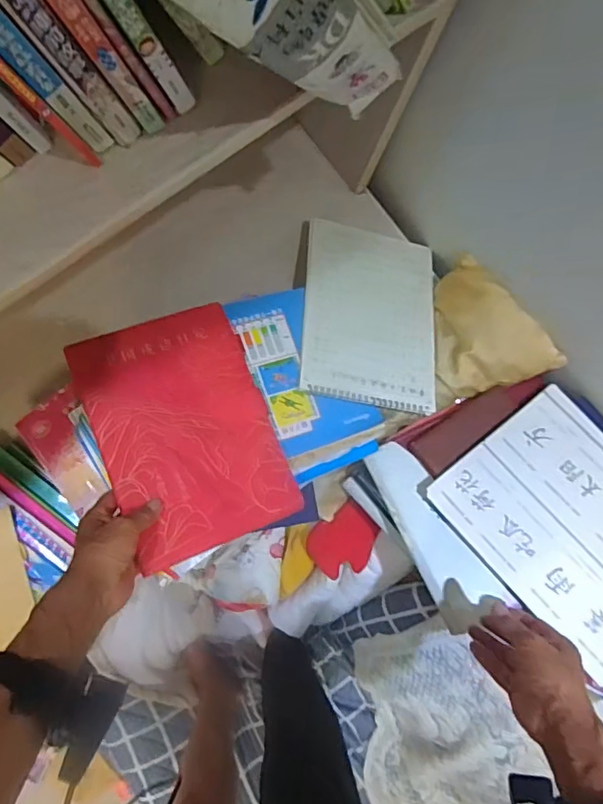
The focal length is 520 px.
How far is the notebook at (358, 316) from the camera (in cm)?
71.8
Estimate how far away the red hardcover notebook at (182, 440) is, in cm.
61.4
